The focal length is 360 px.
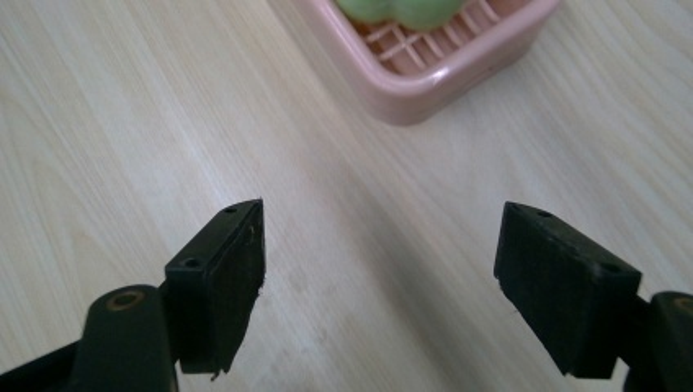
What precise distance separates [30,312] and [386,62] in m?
0.206

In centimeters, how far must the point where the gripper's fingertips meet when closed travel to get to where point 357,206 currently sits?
4.6

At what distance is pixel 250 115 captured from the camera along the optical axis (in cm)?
16.7

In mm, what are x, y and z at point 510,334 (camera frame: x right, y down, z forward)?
(69, 58, 148)

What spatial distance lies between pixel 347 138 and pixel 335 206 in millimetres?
31

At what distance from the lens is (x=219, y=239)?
0.072 metres

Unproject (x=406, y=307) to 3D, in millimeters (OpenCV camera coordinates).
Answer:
(26, 49, 153)

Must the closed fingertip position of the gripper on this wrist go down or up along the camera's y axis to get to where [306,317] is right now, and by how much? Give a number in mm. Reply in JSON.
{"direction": "down", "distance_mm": 48}

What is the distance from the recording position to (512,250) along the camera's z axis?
3.47 inches

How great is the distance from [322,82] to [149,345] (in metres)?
0.136

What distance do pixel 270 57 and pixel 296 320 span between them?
0.401ft

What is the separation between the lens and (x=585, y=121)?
151mm

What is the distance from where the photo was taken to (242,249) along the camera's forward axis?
7.8cm

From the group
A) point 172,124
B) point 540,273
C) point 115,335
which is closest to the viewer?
point 115,335

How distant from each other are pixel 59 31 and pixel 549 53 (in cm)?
23.9

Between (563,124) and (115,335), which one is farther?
(563,124)

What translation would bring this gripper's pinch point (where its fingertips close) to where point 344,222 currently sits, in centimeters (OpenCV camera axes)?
(-1.0, 0.6, 4.6)

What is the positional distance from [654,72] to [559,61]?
0.038 m

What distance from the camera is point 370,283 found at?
15.6 cm

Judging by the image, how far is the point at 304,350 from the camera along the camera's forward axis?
6.15 inches

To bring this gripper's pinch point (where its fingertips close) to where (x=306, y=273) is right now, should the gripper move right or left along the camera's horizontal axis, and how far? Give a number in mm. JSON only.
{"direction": "left", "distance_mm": 26}

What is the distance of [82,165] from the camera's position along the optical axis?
0.570 feet

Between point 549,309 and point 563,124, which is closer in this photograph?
point 549,309

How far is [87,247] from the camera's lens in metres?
0.170

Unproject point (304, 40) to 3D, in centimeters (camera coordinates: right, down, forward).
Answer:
(-1.9, -7.3, 16.7)

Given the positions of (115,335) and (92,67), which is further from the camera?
(92,67)

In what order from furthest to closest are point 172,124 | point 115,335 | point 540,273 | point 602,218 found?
point 172,124 > point 602,218 > point 540,273 > point 115,335
